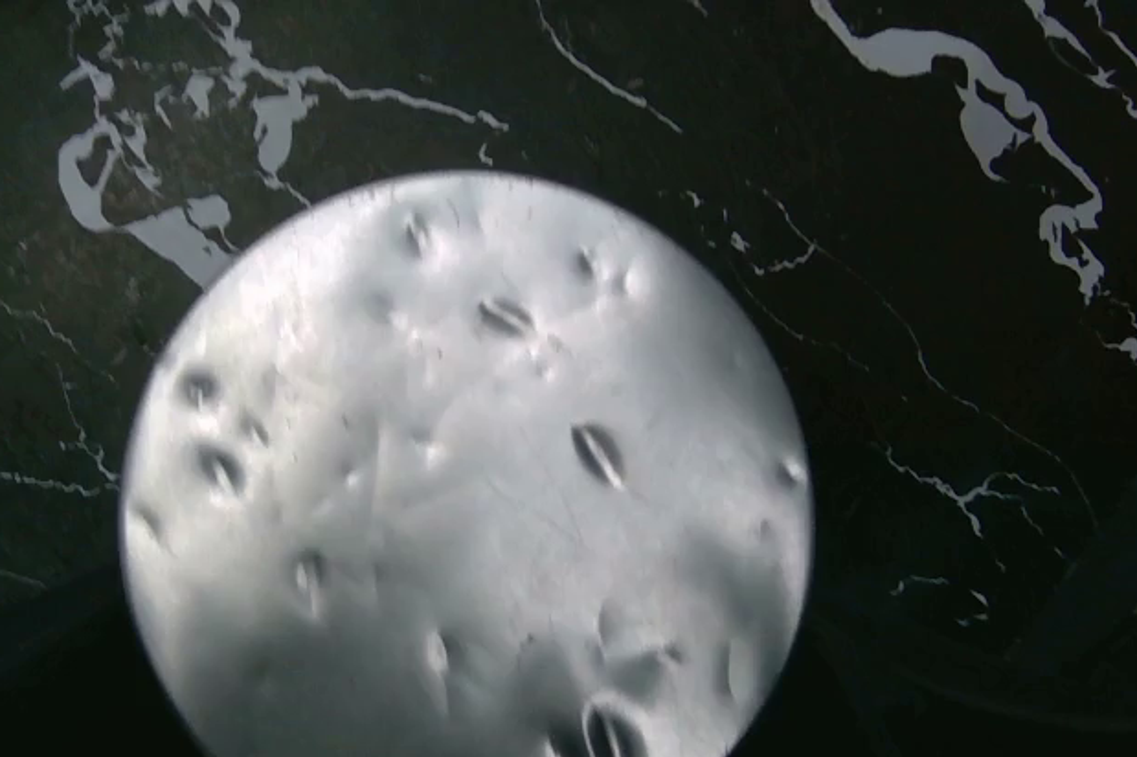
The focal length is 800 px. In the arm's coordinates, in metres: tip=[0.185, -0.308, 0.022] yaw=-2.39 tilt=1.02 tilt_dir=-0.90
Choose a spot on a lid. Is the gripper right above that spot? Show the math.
Lid: pixel (467, 515)
Spot straight below the gripper: (446, 543)
Error right in the picture ≈ -0.004 m
Error up in the picture ≈ 0.002 m
Picture right, in the arm's axes = (cos(yaw), sin(yaw)) = (cos(-2.39), sin(-2.39)) = (-0.731, -0.683)
Picture up, in the arm's axes = (-sin(yaw), cos(yaw)) = (0.683, -0.731)
Move = error right × picture right + error up × picture up = -0.004 × (-0.731, -0.683) + 0.002 × (0.683, -0.731) = (0.004, 0.001) m
New position = tip + move = (0.185, -0.308) + (0.004, 0.001) = (0.189, -0.307) m
Distance to move = √(0.004² + 0.001²) = 0.004 m
Lined up (within 0.02 m)? 0.004 < 0.02, so yes
